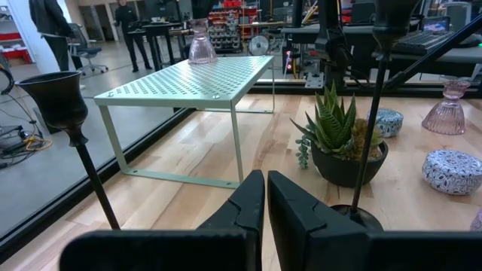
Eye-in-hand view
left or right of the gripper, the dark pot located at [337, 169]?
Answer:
right
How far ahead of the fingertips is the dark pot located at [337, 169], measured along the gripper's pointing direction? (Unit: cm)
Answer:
21
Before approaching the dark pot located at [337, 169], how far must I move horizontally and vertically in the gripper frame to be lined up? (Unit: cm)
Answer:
right 12, then down 10
